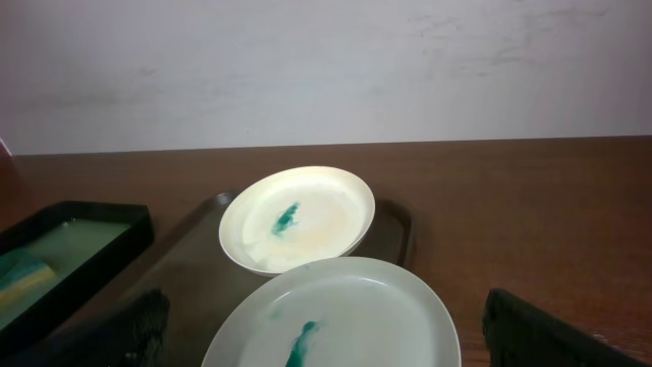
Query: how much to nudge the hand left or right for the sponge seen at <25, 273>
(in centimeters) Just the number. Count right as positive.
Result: -33.7
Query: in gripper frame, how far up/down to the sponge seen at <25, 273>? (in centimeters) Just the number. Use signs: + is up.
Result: -17.7
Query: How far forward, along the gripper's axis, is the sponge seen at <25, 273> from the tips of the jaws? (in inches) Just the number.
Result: 8.6
